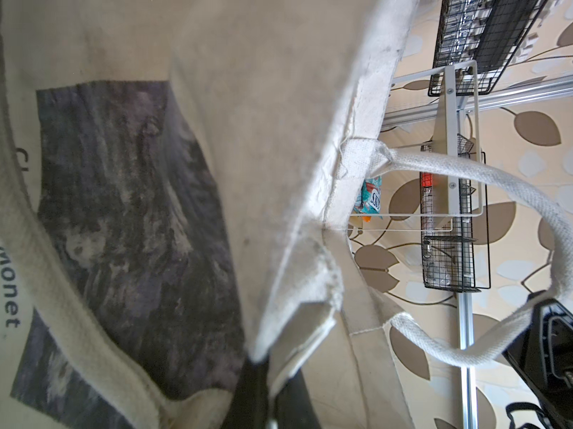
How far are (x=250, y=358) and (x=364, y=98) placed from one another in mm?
116

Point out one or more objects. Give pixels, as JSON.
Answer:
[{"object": "bag", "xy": [305, 315]}]

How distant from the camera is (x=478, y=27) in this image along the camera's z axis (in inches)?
12.44

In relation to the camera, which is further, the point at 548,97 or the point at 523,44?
the point at 548,97

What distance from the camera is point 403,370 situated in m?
0.75

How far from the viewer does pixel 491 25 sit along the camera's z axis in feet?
1.03

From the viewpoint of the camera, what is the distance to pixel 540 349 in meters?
0.25

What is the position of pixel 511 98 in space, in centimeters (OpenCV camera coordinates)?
(62.4, -30.3, 70.7)

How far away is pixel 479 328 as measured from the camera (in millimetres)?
679

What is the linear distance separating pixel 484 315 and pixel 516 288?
0.334ft

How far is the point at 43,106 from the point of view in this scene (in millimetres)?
101

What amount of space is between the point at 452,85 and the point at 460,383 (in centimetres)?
73.5

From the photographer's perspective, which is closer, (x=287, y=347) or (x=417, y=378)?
(x=287, y=347)

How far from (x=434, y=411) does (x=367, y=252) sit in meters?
0.45

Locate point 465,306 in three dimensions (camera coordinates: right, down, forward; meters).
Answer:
(0.486, 0.234, 0.682)

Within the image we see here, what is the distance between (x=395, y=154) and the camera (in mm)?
170

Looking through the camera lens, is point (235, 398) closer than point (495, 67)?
Yes

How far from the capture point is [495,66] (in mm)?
368
